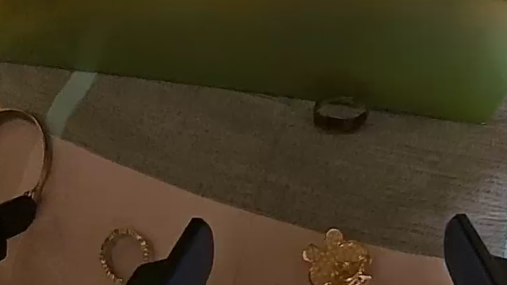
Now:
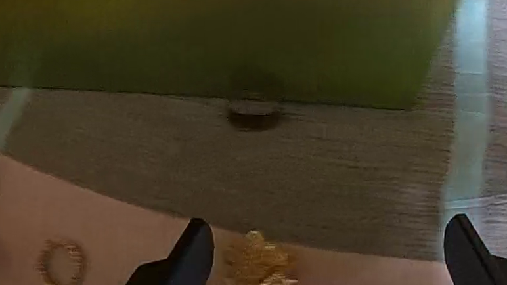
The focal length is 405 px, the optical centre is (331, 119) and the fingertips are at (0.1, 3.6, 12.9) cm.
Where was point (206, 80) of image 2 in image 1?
[291, 81]
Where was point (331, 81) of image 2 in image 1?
[421, 91]
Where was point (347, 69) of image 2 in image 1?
[439, 81]
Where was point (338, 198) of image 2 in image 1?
[416, 203]
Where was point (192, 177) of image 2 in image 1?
[271, 175]
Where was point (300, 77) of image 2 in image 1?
[386, 86]
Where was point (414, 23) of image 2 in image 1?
[503, 45]
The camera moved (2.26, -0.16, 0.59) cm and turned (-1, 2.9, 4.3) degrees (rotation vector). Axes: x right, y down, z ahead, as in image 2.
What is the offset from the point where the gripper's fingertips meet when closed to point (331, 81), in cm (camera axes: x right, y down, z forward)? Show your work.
Match in image 1: (421, 91)
Lens distortion: small
Corrected for the turn = (421, 91) rotated by (1, -2.9, -4.3) degrees = (397, 78)
Shift in x = 397 - 331 = 66 px
Pixels from centre = 397 - 331 = 66 px
Depth = (focal length * move right - pixels from centre * move ahead) / shift = (405 * 2.26 - 66 * 0.59) / 66 = (915.3 - 38.94) / 66 = 876.36 / 66 = 13.3 cm
Right of the camera = (x - centre x) * depth / focal length = (331 - 331) * 13.3 / 405 = 0.0 cm
Down from the camera = (y - centre y) * depth / focal length = (81 - 119) * 13.3 / 405 = -1.2 cm
Offset = (right, down, depth) - fingertips = (0.0, -1.2, 13.3) - (0.1, 3.6, 12.9) = (-0.1, -4.8, 0.4) cm
Would the fingertips close on that exact spot? no
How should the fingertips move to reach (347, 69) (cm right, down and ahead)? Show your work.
Match in image 1: (439, 81)
Lens distortion: small
Corrected for the turn = (439, 81) rotated by (1, -2.9, -4.3) degrees = (414, 67)
Shift in x = 414 - 347 = 67 px
Pixels from centre = 414 - 331 = 83 px
Depth = (focal length * move right - pixels from centre * move ahead) / shift = (405 * 2.26 - 83 * 0.59) / 67 = (915.3 - 48.97) / 67 = 866.33 / 67 = 12.9 cm
Right of the camera = (x - centre x) * depth / focal length = (347 - 331) * 12.9 / 405 = 0.5 cm
Down from the camera = (y - centre y) * depth / focal length = (69 - 119) * 12.9 / 405 = -1.6 cm
Offset = (right, down, depth) - fingertips = (0.5, -1.6, 12.9) - (0.1, 3.6, 12.9) = (0.4, -5.2, 0.0) cm
Would the fingertips close on that exact spot? no
